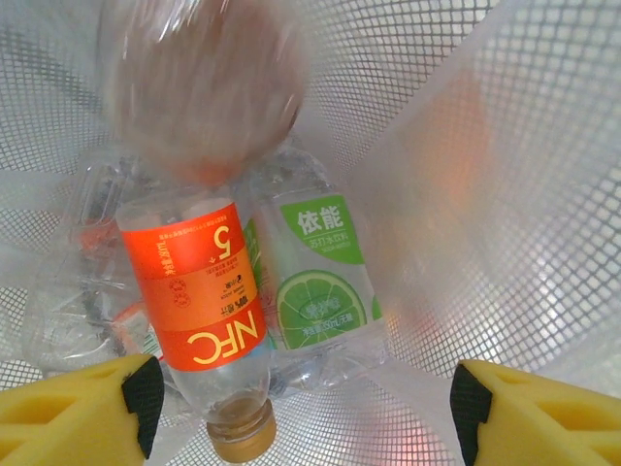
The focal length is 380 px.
Would you say the point at column 244, row 305 or the point at column 556, row 409 is farther from the camera?
The point at column 244, row 305 is more distant.

how far between the orange-labelled bottle located at column 199, row 291 and the green lime-labelled bottle located at column 315, row 272
Around 0.058 m.

Determine whether the orange-labelled bottle located at column 199, row 291 is located at a distance greater than 0.33 m from the camera. Answer yes or no.
No

